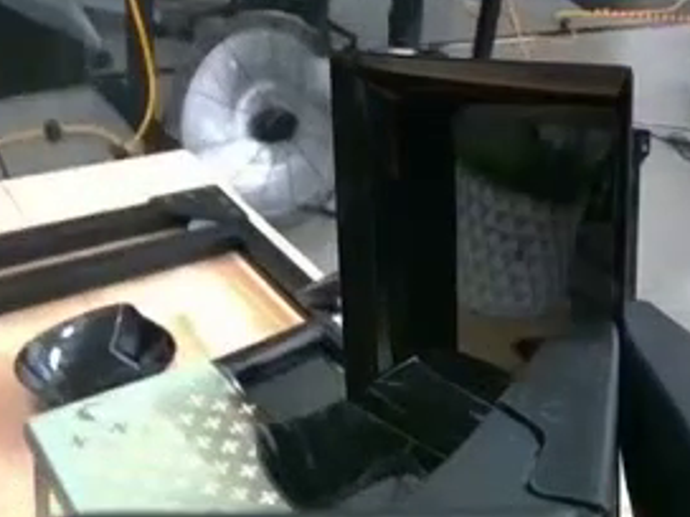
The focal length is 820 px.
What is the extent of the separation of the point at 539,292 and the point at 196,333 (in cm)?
53.8

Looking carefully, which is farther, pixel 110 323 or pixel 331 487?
pixel 110 323

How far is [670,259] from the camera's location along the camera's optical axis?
2448mm

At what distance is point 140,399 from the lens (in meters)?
0.390

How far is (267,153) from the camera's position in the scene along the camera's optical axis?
7.143 ft

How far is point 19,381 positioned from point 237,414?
259 mm

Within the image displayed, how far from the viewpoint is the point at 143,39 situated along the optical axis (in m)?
2.831

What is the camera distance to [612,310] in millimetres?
99

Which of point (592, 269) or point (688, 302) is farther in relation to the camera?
point (688, 302)

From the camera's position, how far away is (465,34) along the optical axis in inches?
148.63

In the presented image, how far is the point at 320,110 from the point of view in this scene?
2.225 metres

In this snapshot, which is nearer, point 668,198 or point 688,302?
point 688,302

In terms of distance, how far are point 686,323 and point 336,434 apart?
2.076 meters

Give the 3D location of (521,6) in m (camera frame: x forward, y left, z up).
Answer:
(4.433, -0.970, 1.407)

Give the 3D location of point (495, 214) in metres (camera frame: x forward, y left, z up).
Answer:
(0.124, -0.023, 0.007)

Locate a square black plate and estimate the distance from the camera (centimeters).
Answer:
(483,216), 12.6 centimeters

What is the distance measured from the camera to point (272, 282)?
0.698m

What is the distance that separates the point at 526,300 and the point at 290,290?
0.562m
